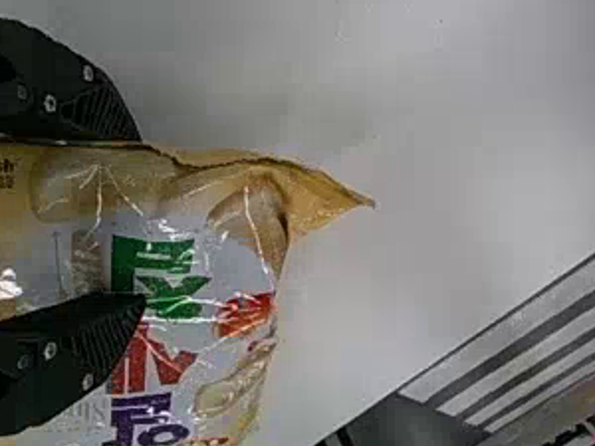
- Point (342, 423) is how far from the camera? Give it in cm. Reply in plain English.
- Point (342, 423) sits about 55 centimetres away.
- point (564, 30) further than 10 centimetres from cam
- yes
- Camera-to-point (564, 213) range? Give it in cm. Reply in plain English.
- About 40 centimetres from the camera.
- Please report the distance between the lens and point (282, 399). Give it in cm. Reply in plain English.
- 44 centimetres.
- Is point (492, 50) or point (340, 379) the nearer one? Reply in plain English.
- The nearer one is point (492, 50).
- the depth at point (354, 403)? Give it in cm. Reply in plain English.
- Roughly 52 centimetres.
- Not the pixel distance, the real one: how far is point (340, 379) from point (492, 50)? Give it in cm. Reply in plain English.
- Approximately 35 centimetres.
